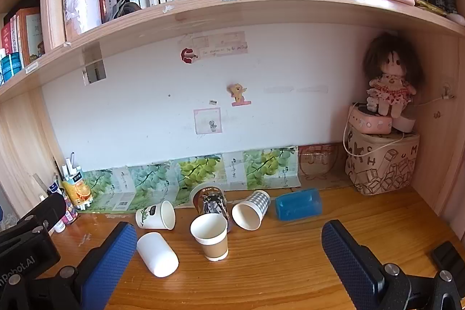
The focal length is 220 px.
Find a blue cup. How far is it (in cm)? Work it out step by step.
Position in the image: (303, 203)
Edges: (275, 209), (321, 200)
Span in the image = sqrt((321 - 275)^2 + (209 - 200)^2) = 47 px
Actual span: about 10.7 cm
Depth = focal length * actual span / span in the image = 220 * 10.7 / 47 = 50.1 cm
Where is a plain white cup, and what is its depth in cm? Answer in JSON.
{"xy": [155, 252], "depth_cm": 39.5}
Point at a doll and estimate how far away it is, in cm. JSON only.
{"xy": [392, 66], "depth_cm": 41.1}
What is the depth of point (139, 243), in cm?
42.3
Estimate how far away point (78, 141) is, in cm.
61.9
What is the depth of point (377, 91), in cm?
45.3
